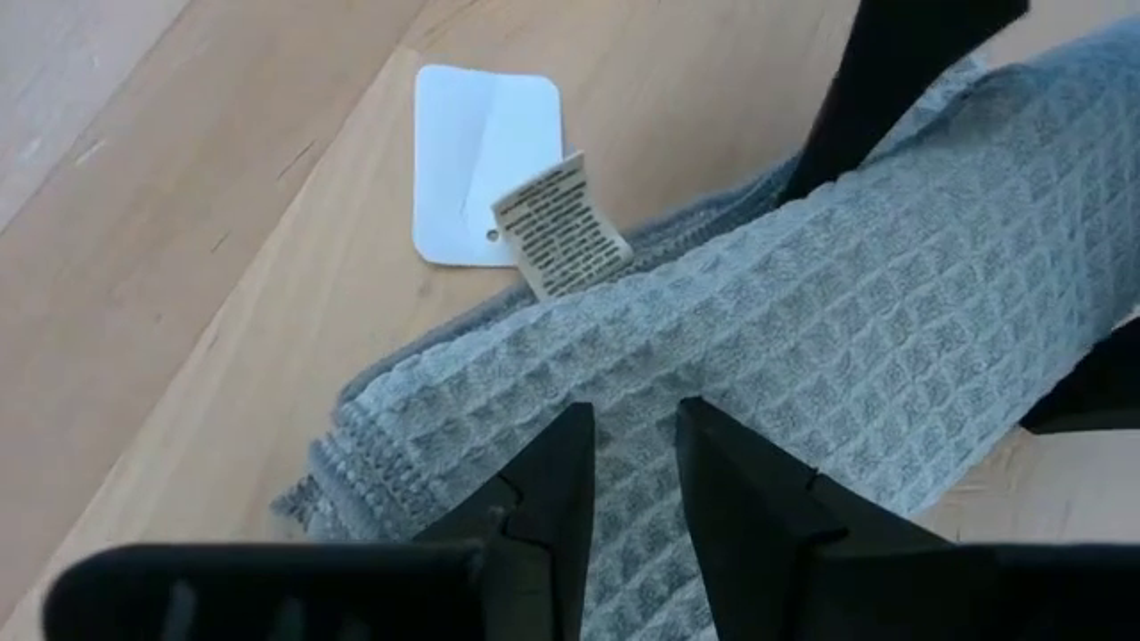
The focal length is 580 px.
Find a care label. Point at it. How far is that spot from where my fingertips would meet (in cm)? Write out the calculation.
Where the fingertips would meet: pixel (628, 427), depth ≈ 11.0 cm
Care label: pixel (560, 223), depth ≈ 13.8 cm
Ahead = object depth − fingertip depth = 13.8 − 11.0 = 2.8 cm
Right of the fingertips ≈ -1.4 cm
Down from the fingertips ≈ -4.4 cm
Straight-line distance = √(ahead² + right² + down²) = √(2.8² + (-1.4)² + (-4.4)²) = 5.4 cm
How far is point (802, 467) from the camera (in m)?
0.074
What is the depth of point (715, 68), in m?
0.154
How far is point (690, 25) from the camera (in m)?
0.156
